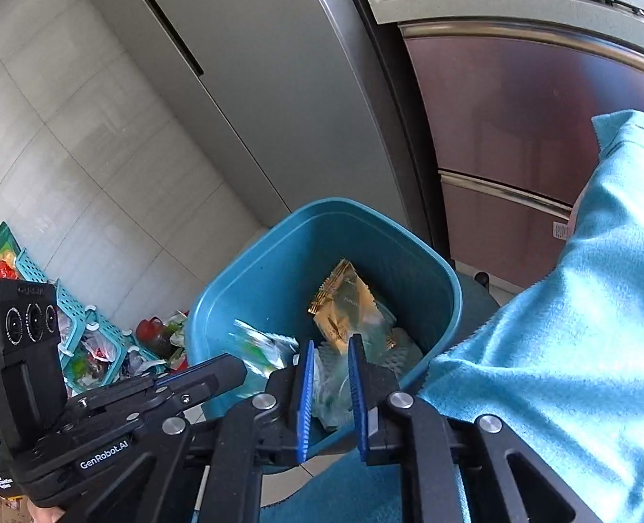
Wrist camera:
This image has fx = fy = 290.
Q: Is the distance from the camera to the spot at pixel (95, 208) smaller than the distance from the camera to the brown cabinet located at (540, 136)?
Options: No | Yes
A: No
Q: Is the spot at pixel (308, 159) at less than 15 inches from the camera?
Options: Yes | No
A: No
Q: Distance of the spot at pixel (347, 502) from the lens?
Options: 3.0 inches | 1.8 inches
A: 3.0 inches
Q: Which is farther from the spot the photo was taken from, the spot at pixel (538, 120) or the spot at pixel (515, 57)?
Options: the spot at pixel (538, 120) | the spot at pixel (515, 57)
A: the spot at pixel (538, 120)
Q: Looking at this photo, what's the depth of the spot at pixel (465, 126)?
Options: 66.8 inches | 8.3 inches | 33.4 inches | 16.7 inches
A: 16.7 inches
